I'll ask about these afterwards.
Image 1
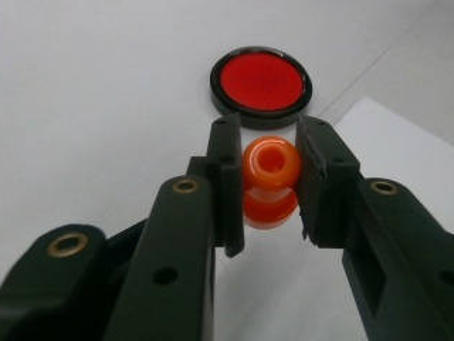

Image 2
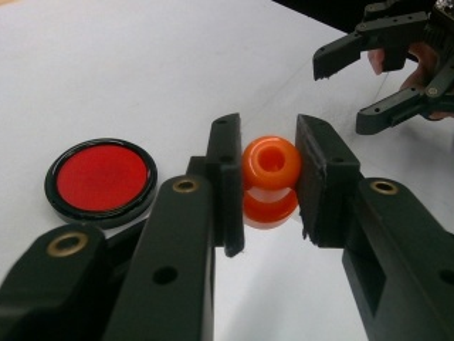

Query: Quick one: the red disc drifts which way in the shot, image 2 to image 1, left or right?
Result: right
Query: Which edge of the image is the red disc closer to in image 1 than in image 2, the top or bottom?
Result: top
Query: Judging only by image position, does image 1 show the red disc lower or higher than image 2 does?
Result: higher
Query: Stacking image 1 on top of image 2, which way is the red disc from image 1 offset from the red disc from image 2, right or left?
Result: right
